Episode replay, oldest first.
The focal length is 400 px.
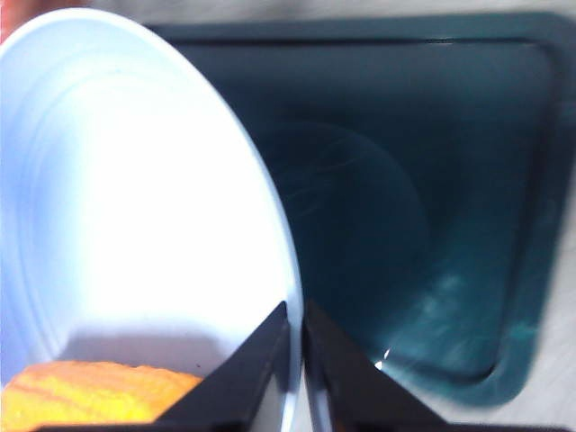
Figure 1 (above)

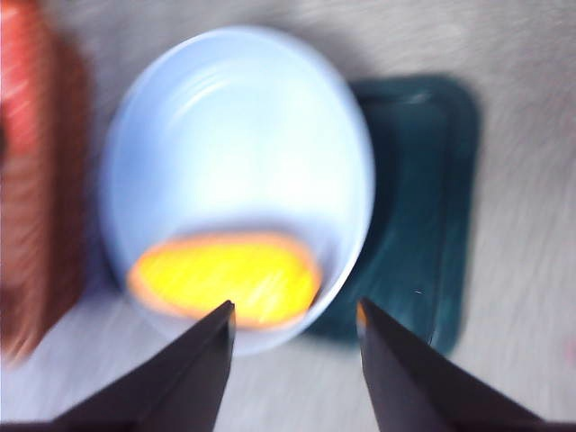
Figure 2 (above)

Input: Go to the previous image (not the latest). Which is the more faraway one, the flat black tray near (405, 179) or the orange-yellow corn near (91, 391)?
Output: flat black tray
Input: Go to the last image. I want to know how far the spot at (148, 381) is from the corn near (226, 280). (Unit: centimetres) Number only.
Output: 15.0
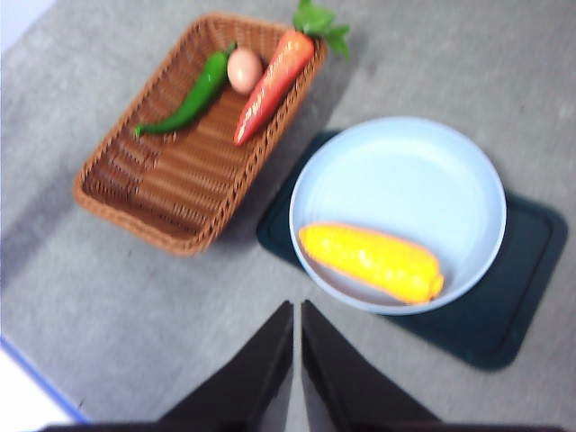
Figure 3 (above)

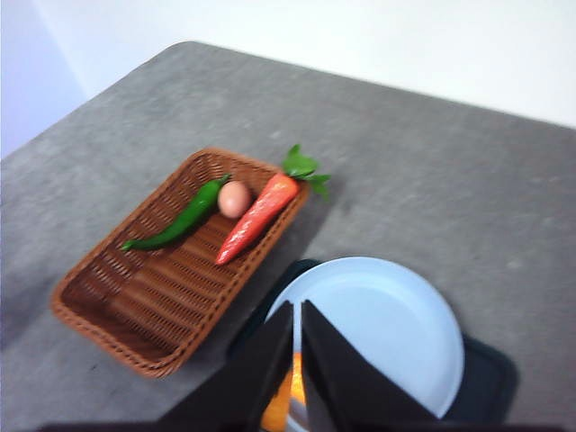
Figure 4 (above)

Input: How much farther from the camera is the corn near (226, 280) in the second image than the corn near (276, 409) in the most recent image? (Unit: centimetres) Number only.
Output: 14.0
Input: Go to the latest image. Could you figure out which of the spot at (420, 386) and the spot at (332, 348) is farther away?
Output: spot at (420, 386)
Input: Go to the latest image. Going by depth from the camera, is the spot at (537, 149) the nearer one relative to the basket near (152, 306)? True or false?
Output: false
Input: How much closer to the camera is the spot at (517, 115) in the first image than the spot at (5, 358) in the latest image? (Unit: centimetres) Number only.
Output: 31.6
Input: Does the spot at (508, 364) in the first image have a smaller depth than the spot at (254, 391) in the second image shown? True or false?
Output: true
